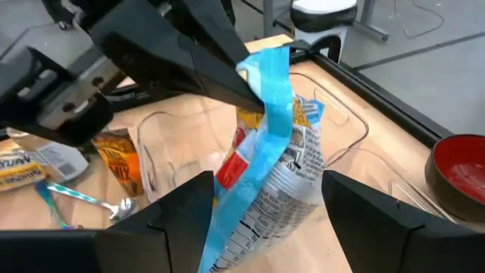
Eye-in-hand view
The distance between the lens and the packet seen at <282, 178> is 10.7 cm.
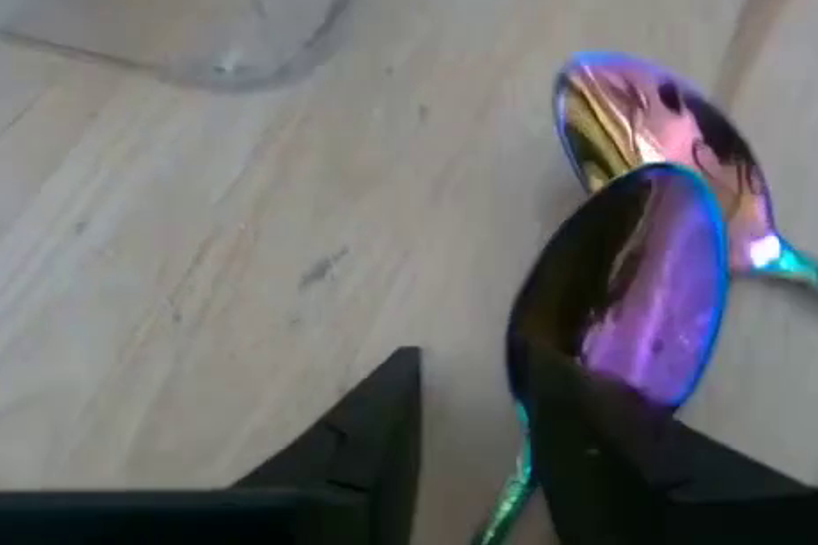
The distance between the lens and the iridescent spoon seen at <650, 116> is 10.6 cm.
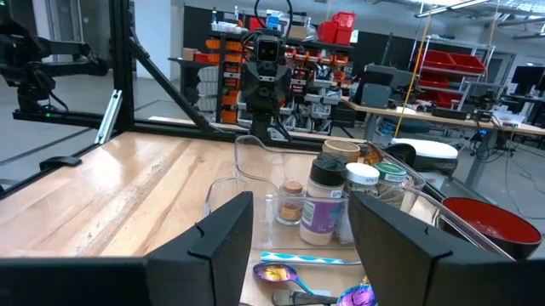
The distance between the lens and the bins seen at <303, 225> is 37.9 cm.
